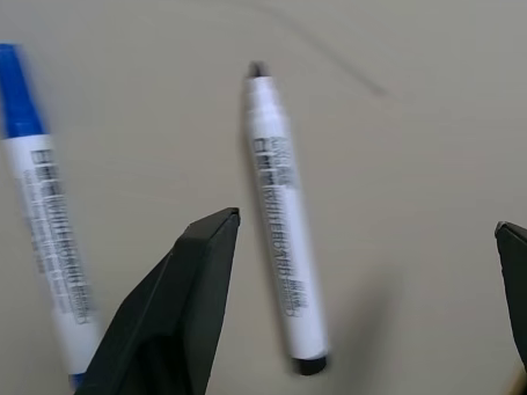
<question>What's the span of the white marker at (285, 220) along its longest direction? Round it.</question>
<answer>14 centimeters.</answer>
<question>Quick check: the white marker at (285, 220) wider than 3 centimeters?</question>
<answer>No.</answer>
